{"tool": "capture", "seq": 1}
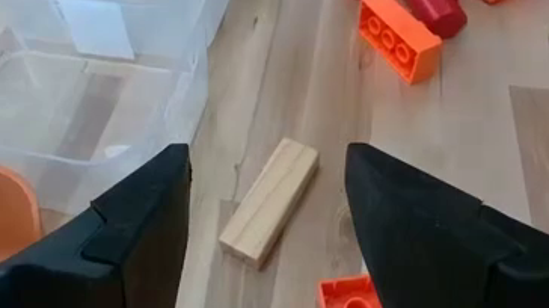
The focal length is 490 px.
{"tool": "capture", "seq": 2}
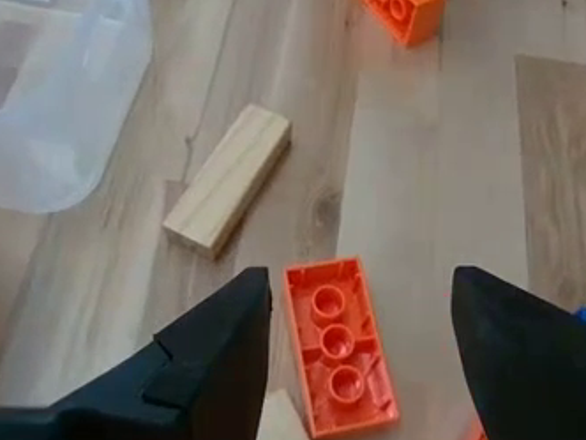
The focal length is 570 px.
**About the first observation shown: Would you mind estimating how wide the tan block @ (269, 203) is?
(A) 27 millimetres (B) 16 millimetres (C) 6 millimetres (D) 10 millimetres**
(A) 27 millimetres

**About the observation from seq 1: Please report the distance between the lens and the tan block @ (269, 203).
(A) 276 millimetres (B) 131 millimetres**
(A) 276 millimetres

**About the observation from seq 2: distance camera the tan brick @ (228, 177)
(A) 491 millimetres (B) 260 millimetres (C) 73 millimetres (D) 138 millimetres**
(B) 260 millimetres

